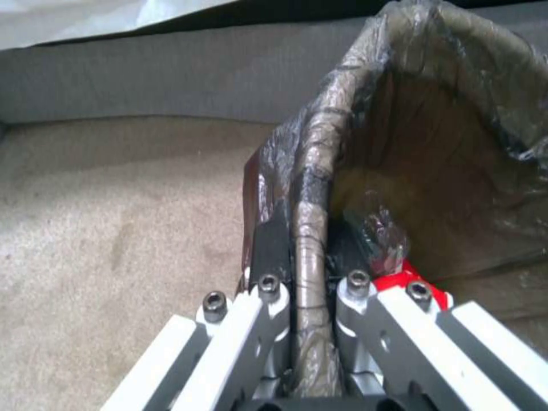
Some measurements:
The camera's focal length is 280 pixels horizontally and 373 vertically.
**Question:** Depth of pixel (537, 229) from the viewer? I need it in cm. Digits only.
**Answer:** 18.5

**Question:** What's the camera's distance to pixel (340, 111)? I need it in cm. Digits only.
**Answer:** 12.9

**Question:** Depth reading at pixel (17, 94)? I need it in cm. Digits only.
**Answer:** 60.8

**Question:** How far from the camera would you say pixel (265, 74) is? I need it in cm. Digits only.
**Answer:** 59.6

**Question:** Pixel (359, 294) further away than pixel (20, 373)? True or false?
**Answer:** False.

**Question:** Checking: how far is pixel (16, 208) from my camera right now? I need it in cm. Digits only.
**Answer:** 54.7

**Question:** Estimate the distance that separates pixel (359, 294) and pixel (20, 373). I need it in cm. Digits only.
**Answer:** 53.9

